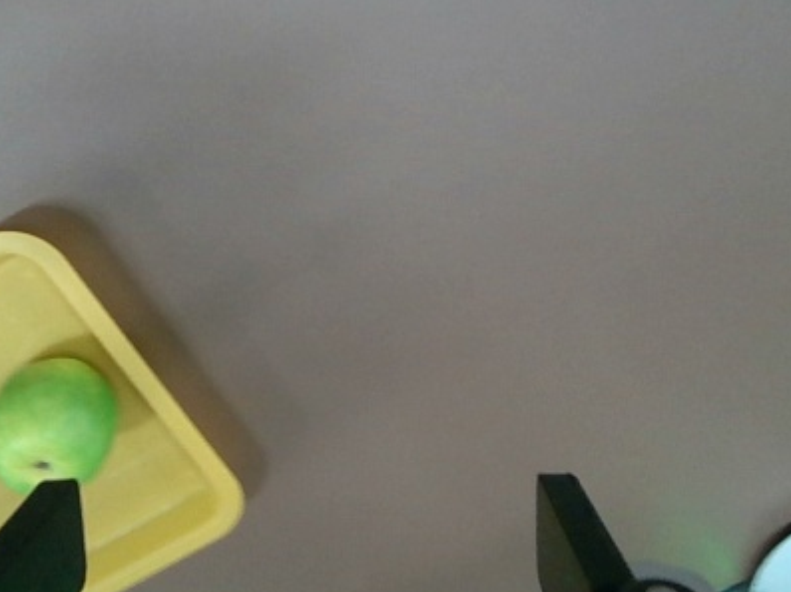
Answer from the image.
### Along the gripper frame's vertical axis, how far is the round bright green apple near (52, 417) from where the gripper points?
0.096 metres down.

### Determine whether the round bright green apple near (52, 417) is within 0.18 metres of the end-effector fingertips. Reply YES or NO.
NO.

